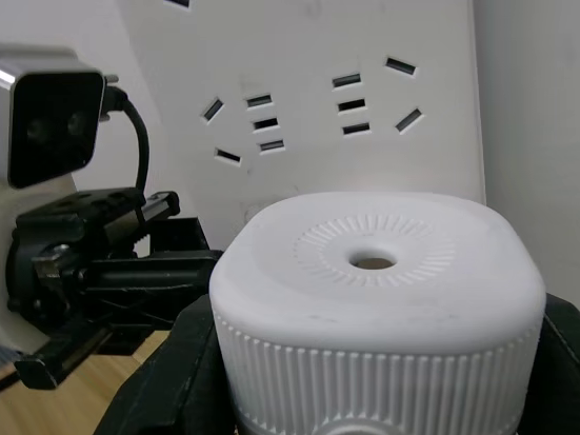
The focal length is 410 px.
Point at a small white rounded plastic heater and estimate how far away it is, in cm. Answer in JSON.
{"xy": [379, 315], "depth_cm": 5.9}
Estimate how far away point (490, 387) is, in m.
0.06
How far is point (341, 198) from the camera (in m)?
0.10
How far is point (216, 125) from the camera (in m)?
0.11
